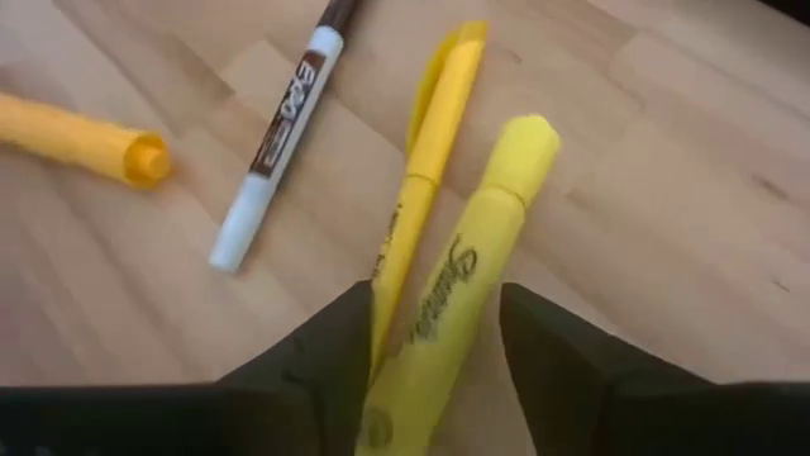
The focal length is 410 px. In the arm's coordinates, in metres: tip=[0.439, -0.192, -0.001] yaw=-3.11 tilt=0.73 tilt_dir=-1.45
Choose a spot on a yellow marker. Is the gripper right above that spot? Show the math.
Yellow marker: pixel (475, 255)
Where the gripper would land: (441, 300)
Gap right in the image ≈ 0.009 m
Gap up in the image ≈ 0.011 m
Image right, in the arm's axes = (cos(yaw), sin(yaw)) = (cos(-3.11), sin(-3.11)) = (-1.000, -0.032)
Image up, in the arm's axes = (-sin(yaw), cos(yaw)) = (0.032, -1.000)
Move = gap right × image right + gap up × image up = 0.009 × (-1.000, -0.032) + 0.011 × (0.032, -1.000) = (-0.009, -0.011) m
Target = tip + move = (0.439, -0.192) + (-0.009, -0.011) = (0.430, -0.203) m
Length of the move = √((-0.009)² + (-0.011)²) = 0.014 m
Lined up (within 0.02 m)? 0.014 < 0.02, so yes
